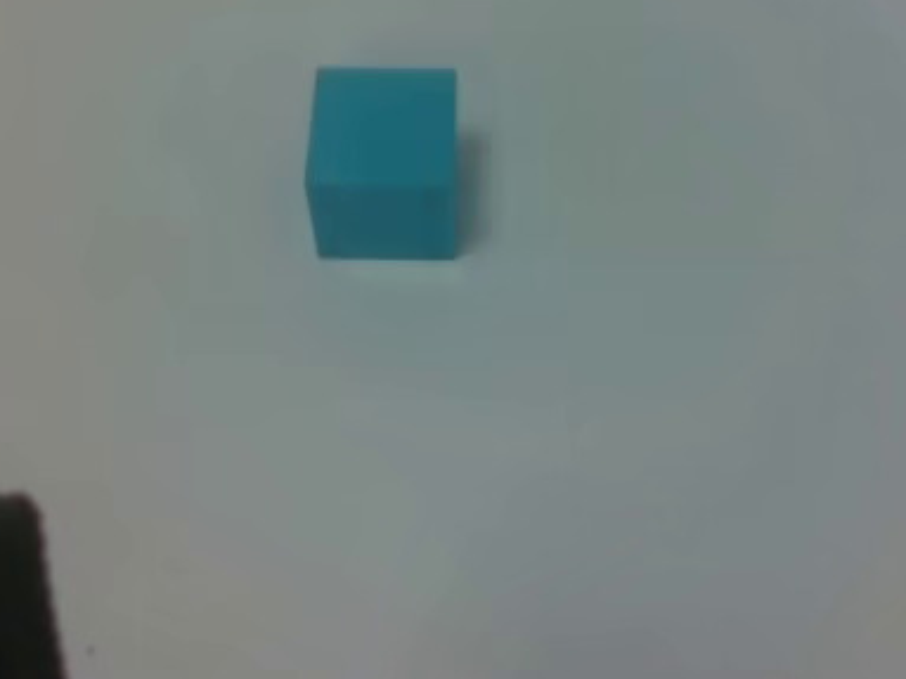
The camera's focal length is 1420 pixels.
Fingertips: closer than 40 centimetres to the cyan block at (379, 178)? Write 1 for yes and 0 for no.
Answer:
1
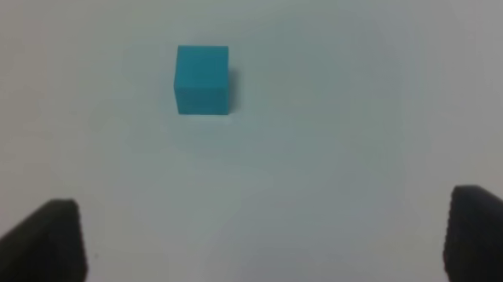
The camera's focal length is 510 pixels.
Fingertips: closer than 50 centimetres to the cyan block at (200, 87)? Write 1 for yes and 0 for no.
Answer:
1
